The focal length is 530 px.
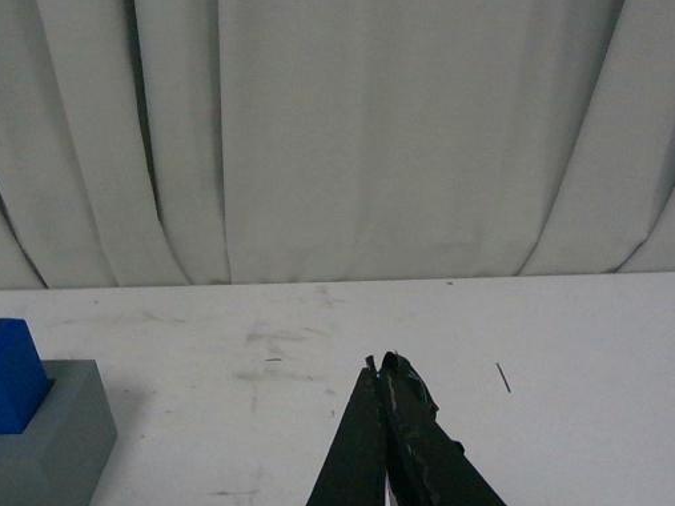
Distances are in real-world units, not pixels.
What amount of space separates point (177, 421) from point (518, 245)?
40.9cm

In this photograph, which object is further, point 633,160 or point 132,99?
point 633,160

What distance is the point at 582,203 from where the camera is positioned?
0.571m

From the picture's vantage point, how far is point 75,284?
60.7cm

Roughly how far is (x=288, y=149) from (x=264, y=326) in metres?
0.186

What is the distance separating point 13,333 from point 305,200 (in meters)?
0.304

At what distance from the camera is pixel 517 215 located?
1.908 ft

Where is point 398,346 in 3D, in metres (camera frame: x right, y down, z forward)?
(0.061, 0.094, 0.531)

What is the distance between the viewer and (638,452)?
1.382 ft

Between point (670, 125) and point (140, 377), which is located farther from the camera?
point (670, 125)

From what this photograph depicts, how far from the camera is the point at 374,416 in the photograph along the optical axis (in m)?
0.083

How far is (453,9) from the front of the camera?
1.474 ft

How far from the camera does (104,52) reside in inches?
17.24

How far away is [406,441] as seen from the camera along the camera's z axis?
0.078 meters

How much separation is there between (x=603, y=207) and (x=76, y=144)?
0.538m

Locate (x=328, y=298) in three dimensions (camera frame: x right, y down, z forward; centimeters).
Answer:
(-1.1, 5.2, 60.3)

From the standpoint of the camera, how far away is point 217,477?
38.9 centimetres

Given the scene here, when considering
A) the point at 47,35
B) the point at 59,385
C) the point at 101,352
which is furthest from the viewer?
the point at 101,352

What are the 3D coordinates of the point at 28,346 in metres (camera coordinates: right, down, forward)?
(-0.200, 0.061, 0.332)

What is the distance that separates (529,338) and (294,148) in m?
0.304

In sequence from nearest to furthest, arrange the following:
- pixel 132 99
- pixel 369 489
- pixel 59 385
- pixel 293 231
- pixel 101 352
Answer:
pixel 369 489
pixel 59 385
pixel 132 99
pixel 101 352
pixel 293 231

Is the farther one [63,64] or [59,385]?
[63,64]

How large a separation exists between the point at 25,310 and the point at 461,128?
506mm
